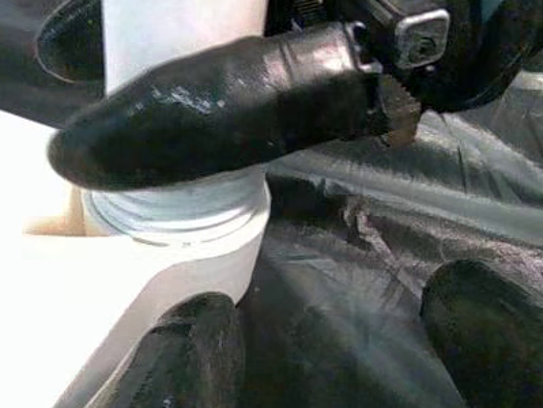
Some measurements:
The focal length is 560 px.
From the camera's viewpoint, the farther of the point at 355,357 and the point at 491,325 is the point at 355,357.
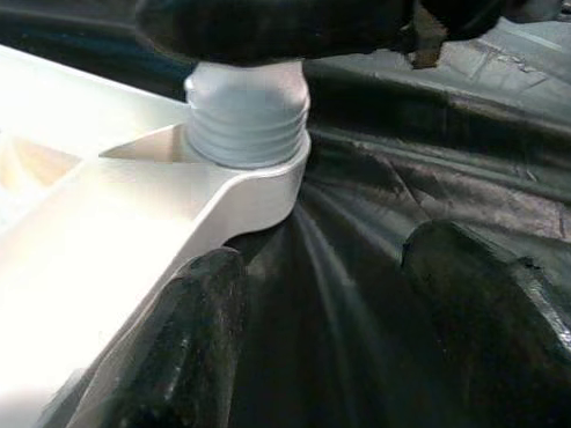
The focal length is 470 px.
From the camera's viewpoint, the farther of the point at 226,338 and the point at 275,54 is the point at 275,54.
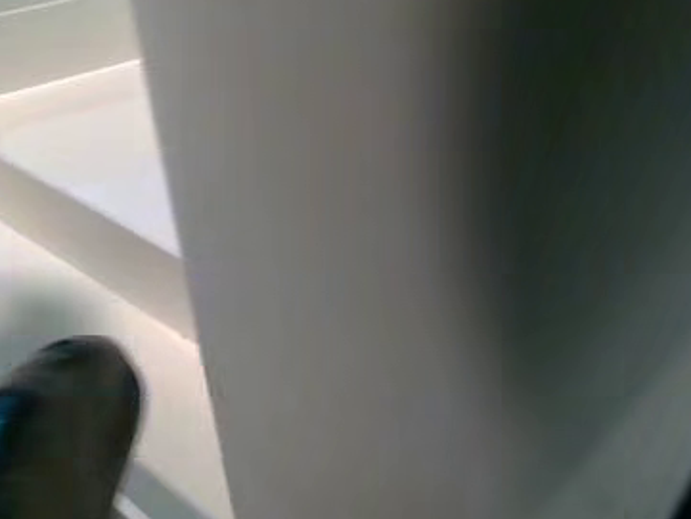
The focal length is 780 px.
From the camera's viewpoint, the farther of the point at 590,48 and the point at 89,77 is the point at 89,77.
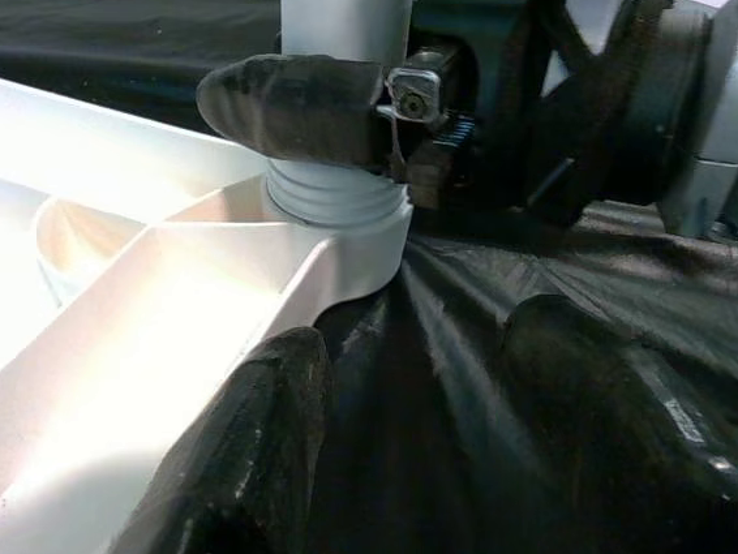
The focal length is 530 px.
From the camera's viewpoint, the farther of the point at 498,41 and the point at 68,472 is the point at 68,472.
